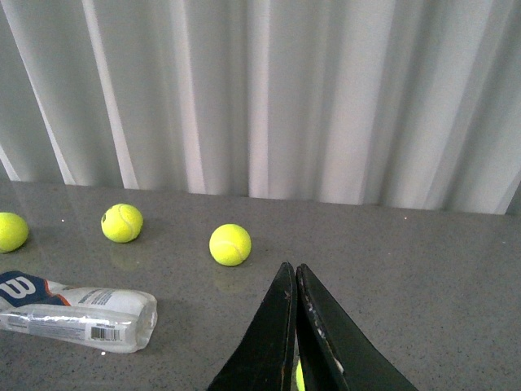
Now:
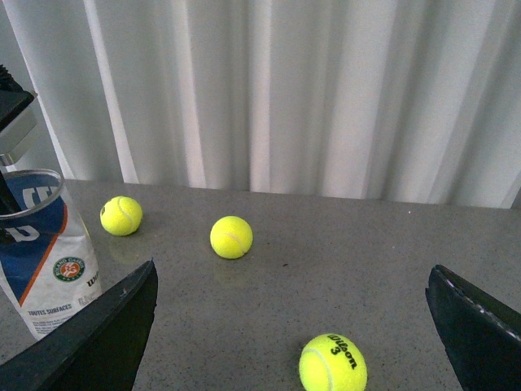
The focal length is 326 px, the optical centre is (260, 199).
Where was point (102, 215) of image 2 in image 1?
[103, 222]
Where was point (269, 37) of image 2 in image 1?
[268, 47]
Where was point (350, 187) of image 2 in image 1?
[347, 193]
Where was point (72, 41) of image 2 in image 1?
[73, 49]
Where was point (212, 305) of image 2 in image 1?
[212, 312]
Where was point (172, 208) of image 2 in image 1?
[171, 213]
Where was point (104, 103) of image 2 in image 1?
[104, 110]
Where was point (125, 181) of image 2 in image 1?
[126, 186]
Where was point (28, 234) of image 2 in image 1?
moved
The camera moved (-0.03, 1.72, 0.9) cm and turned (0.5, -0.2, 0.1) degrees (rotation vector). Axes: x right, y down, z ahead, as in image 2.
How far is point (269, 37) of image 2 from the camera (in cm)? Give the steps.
Same point in image 1: (268, 47)
Lens distortion: small
Without the rotation = (268, 47) rotated by (-0.5, 0.2, -0.1) degrees = (269, 50)
Disparity in y = 50 − 37 = 13 px
Pixels from centre = 50 − 199 = -149 px
Depth = (focal length × move down − pixels from centre × move ahead) / disparity = (326 × 1.72 − (-149) × 0.9) / 13 = (560.72 − (-134.1)) / 13 = 694.82 / 13 = 53.4 cm
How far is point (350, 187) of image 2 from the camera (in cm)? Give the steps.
Same point in image 1: (347, 193)
Lens distortion: small
Without the rotation = (347, 193) rotated by (-0.5, 0.2, -0.1) degrees = (348, 196)
Disparity in y = 196 − 187 = 9 px, too small to triangulate
Estimated depth ≈ 71.0 cm
